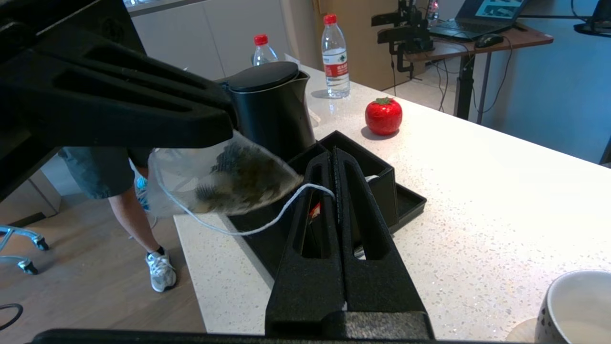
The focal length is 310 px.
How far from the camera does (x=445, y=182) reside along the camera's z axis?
0.494 metres

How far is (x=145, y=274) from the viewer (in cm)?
154.8

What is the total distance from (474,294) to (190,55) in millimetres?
2309

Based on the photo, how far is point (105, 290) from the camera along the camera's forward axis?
60.23 inches

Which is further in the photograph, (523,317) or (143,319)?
(143,319)

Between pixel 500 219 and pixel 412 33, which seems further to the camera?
pixel 412 33

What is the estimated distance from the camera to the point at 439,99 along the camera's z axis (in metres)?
1.658

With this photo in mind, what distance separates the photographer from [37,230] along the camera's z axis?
2189 millimetres

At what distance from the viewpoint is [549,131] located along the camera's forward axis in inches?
53.32

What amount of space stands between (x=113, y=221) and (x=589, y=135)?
8.411ft

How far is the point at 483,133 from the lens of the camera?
587 millimetres

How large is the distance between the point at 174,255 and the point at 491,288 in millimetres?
1584

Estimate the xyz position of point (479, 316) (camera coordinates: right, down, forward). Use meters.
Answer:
(0.174, 0.147, 0.314)

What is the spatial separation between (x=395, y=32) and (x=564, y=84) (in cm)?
70.0

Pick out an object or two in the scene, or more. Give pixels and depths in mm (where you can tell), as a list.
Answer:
- tea bag (229, 179)
- black organiser box (376, 172): 400 mm
- black kettle (272, 104): 478 mm
- red tomato-shaped jar (383, 116): 618 mm

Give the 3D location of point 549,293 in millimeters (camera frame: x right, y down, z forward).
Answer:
(176, 89, 225)

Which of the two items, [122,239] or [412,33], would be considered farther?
[122,239]

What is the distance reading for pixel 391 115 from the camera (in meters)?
0.616
